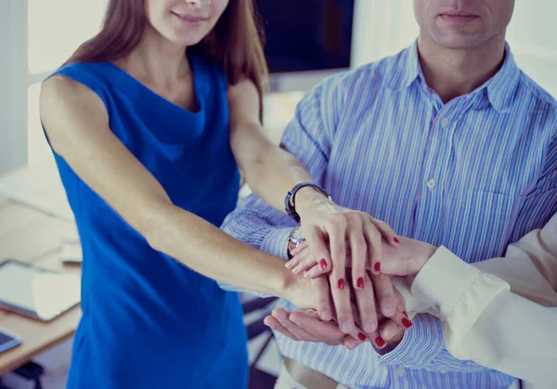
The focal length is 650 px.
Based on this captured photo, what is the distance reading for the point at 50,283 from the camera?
5.28 ft

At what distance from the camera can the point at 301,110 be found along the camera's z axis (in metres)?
1.38

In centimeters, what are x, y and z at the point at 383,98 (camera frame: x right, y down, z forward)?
(22, -20, 133)

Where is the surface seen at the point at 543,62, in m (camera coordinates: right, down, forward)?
(1.22, -0.61, 3.00)

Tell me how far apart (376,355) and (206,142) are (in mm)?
546

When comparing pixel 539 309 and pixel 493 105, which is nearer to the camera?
pixel 539 309

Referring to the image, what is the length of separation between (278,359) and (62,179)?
1.77 meters

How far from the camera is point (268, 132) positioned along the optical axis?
258cm

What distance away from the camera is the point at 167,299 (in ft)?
4.22

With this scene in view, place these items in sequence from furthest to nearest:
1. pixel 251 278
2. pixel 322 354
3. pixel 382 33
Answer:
pixel 382 33 > pixel 322 354 > pixel 251 278

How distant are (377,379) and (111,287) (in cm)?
53

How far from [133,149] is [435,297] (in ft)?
2.05

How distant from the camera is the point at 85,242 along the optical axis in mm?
1265

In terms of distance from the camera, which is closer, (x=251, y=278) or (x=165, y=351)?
(x=251, y=278)

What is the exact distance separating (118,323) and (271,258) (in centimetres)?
37

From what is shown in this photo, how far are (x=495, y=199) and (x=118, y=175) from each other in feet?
2.29

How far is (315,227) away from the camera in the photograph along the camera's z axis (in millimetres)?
1071

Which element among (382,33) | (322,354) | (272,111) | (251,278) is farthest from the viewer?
(382,33)

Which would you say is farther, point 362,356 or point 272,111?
point 272,111

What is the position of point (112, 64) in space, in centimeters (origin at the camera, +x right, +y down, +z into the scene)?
(-32, -25, 126)

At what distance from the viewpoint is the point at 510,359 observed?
1.04 m

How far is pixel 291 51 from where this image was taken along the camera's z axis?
2.49 meters

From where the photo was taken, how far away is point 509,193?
123cm
